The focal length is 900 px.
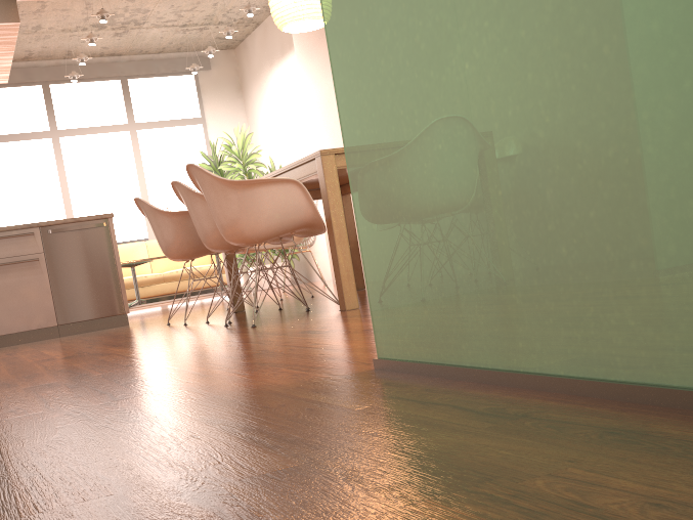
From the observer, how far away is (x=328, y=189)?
4.53 metres

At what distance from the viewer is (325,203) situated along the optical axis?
4572 mm

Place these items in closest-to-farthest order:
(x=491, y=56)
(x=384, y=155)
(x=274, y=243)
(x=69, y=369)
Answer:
(x=491, y=56)
(x=384, y=155)
(x=69, y=369)
(x=274, y=243)

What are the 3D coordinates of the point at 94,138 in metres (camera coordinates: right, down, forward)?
(-3.36, -1.61, 12.24)

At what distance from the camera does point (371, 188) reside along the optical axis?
6.66 feet

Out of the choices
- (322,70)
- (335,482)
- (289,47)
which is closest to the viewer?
(335,482)

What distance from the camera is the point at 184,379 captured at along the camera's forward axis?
260 cm

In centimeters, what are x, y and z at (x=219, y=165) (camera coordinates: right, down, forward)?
(-171, -127, 1235)

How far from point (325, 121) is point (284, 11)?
302 cm

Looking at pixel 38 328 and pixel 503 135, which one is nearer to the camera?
pixel 503 135

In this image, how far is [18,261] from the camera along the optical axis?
271 inches

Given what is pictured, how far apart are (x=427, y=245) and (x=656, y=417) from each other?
2.37 ft

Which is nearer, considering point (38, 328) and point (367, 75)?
point (367, 75)

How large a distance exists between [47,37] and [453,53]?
10377 millimetres

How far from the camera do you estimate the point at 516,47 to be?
4.81 ft

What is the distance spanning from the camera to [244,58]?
41.9 ft

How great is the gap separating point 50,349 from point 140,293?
5.10 meters

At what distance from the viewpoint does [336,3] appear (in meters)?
2.05

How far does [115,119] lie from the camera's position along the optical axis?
12.4m

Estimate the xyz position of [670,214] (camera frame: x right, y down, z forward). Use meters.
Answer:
(0.43, -0.06, 1.20)

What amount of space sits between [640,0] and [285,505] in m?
0.79

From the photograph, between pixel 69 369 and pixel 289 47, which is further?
pixel 289 47

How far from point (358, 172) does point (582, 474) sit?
47.2 inches
